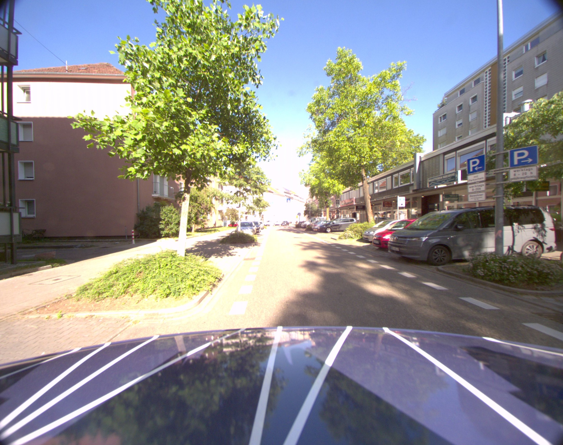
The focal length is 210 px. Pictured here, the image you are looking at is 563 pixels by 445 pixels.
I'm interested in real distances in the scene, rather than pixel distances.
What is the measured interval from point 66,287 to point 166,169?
3.95 metres

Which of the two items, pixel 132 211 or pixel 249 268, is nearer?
pixel 249 268

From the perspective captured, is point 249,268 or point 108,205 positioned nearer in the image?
point 249,268

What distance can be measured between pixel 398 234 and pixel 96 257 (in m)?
13.2

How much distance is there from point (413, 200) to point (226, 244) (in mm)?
18232

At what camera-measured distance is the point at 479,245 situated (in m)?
6.71

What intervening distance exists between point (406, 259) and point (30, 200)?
2419 cm

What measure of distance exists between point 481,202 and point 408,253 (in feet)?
8.21

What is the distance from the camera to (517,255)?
6.82 m

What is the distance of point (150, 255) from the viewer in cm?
999

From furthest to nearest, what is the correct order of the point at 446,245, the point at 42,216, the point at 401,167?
the point at 401,167 → the point at 42,216 → the point at 446,245

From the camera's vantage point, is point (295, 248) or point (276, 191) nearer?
point (295, 248)

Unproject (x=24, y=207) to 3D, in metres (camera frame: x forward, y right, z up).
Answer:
(15.18, -19.09, 1.07)

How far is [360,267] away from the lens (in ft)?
23.9

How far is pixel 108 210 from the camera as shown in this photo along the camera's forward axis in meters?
15.2

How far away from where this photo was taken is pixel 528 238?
22.3ft

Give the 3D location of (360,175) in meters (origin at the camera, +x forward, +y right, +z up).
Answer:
(17.30, 6.63, 3.89)

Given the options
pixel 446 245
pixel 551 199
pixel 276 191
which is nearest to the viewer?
pixel 446 245

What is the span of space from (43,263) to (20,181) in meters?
13.5

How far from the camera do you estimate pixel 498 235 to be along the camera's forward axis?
6823 millimetres

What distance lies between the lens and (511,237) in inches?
267

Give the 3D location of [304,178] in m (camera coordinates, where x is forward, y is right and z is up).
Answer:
(32.26, 3.54, 6.91)

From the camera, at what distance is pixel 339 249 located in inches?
469
